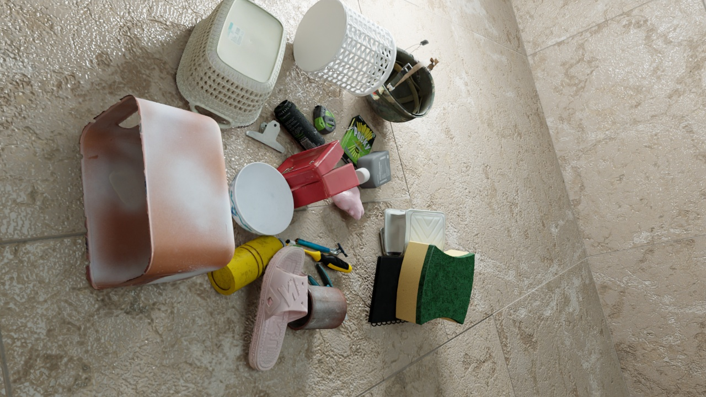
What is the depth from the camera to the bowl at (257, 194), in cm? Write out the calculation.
Edges: (260, 161), (260, 235)
True size across the view: about 14.3 cm
Size in pixels = 235 - 161 = 74 px
Focal length: about 510 px
Depth = focal length * true size / size in pixels = 510 * 14.3 / 74 = 98.6 cm
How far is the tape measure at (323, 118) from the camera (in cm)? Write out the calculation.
Edges: (323, 106), (323, 135)
True size across the view: about 7.2 cm
Size in pixels = 135 - 106 = 29 px
Depth = focal length * true size / size in pixels = 510 * 7.2 / 29 = 126.6 cm
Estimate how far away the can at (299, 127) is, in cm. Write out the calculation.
Edges: (279, 103), (316, 147)
True size across the view: about 13.2 cm
Size in pixels = sqrt((316 - 279)^2 + (147 - 103)^2) = 57 px
Depth = focal length * true size / size in pixels = 510 * 13.2 / 57 = 118.1 cm
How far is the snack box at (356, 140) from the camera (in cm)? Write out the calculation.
Edges: (366, 122), (346, 162)
True size across the view: about 11.9 cm
Size in pixels = sqrt((366 - 346)^2 + (162 - 122)^2) = 45 px
Depth = focal length * true size / size in pixels = 510 * 11.9 / 45 = 134.9 cm
